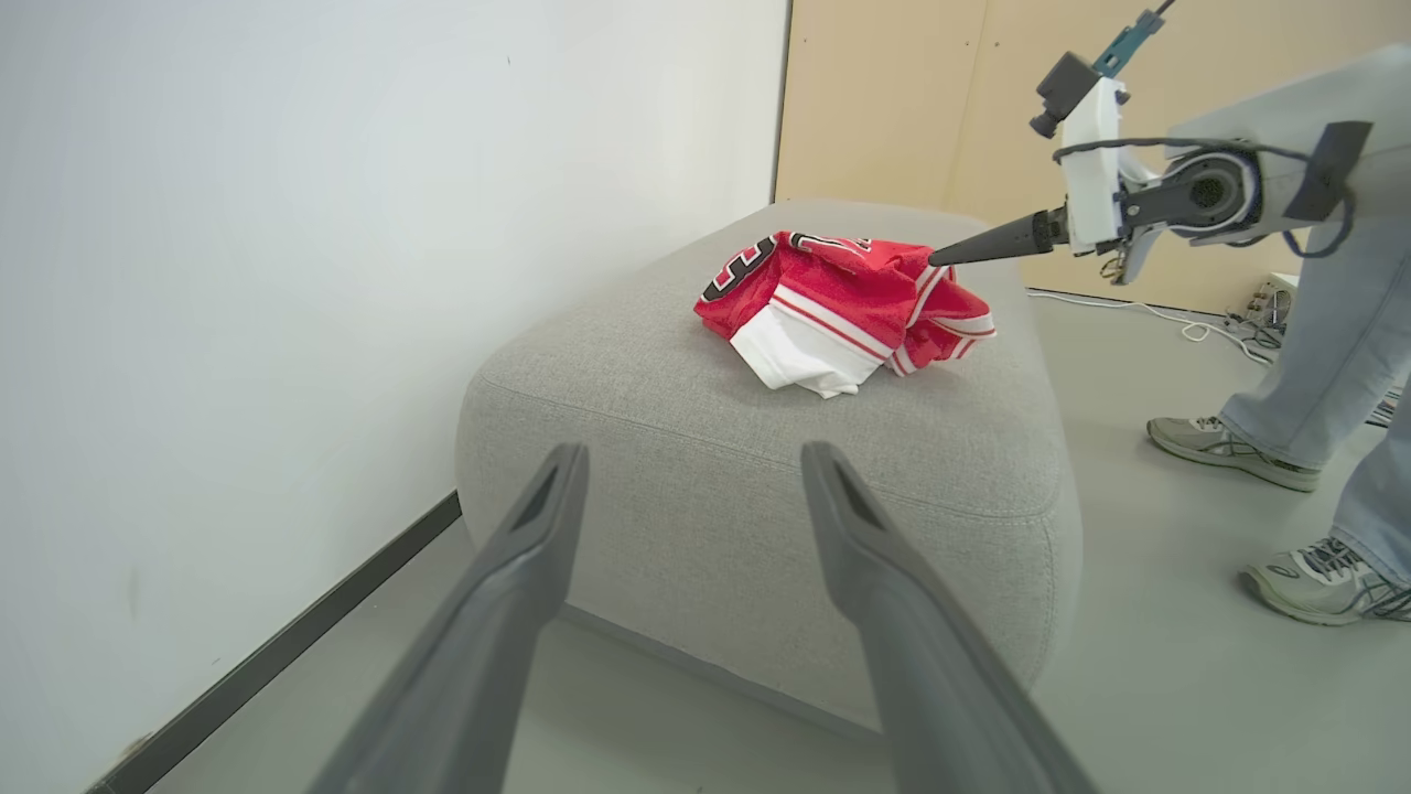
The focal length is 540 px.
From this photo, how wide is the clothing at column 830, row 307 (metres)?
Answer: 0.114 metres
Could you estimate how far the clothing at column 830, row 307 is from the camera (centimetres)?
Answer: 39.8 centimetres
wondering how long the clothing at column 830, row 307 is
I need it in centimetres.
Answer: 22.8 centimetres
